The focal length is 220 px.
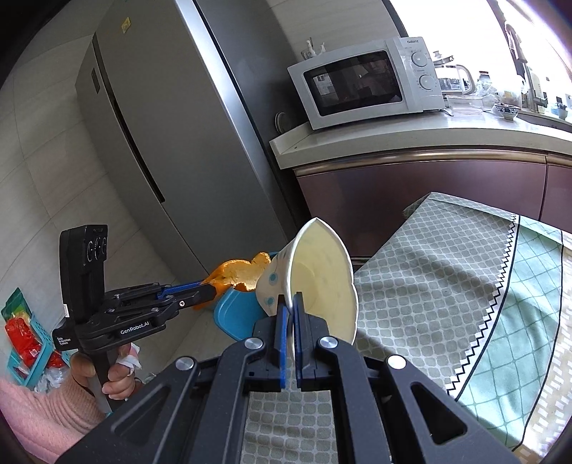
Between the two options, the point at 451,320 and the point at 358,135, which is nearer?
the point at 451,320

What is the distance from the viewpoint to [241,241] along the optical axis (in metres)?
0.72

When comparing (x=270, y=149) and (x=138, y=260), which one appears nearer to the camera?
(x=270, y=149)

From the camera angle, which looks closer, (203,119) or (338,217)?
(203,119)

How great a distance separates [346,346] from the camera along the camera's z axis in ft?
0.25

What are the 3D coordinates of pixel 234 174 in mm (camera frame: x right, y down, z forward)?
(-137, -192, 543)

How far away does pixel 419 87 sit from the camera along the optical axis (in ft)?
1.36

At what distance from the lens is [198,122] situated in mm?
467

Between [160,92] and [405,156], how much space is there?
673 mm

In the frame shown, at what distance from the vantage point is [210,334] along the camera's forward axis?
1.26 m

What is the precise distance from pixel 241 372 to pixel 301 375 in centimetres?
2.1

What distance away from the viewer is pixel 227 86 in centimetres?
41.9

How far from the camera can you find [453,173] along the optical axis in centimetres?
37.5

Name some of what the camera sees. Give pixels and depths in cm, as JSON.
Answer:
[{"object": "peel", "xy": [238, 273], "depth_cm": 21.9}, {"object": "bin", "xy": [236, 314], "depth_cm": 39.5}]

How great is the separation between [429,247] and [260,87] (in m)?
0.61

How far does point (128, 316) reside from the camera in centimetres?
14.5

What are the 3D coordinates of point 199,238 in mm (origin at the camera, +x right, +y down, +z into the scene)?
(-349, -33, 829)

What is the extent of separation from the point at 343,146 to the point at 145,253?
3.930ft
